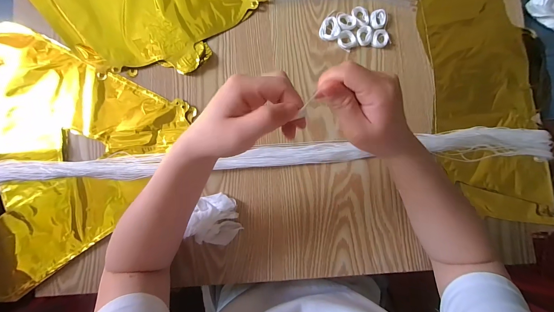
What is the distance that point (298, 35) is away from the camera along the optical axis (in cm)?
41.1

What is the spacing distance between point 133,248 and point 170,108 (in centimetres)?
20.5

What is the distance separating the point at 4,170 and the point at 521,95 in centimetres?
78.7

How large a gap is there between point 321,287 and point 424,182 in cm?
25.0

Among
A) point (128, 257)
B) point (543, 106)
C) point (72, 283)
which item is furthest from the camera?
point (543, 106)

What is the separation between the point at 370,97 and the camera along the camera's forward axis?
20.4cm

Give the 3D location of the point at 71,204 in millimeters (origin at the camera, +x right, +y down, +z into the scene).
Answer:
(-302, 71, 383)

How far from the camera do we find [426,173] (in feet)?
0.885

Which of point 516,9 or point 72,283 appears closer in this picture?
point 72,283

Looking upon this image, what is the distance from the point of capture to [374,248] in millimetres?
383

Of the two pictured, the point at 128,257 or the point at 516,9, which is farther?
the point at 516,9

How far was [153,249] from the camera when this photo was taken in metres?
0.293

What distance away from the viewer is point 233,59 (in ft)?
1.337

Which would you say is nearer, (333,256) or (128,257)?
(128,257)

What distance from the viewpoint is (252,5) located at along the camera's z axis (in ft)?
1.332

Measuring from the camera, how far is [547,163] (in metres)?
0.393

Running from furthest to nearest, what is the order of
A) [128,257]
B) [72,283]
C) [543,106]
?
[543,106], [72,283], [128,257]

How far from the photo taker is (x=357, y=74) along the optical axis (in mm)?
202

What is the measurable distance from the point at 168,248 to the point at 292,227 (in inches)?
6.66

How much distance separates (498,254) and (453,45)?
12.63 inches

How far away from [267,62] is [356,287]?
42.1 cm

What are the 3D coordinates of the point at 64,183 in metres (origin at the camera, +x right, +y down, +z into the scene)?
(-0.315, 0.041, 0.387)

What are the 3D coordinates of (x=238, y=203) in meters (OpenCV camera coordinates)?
(-0.056, 0.070, 0.386)
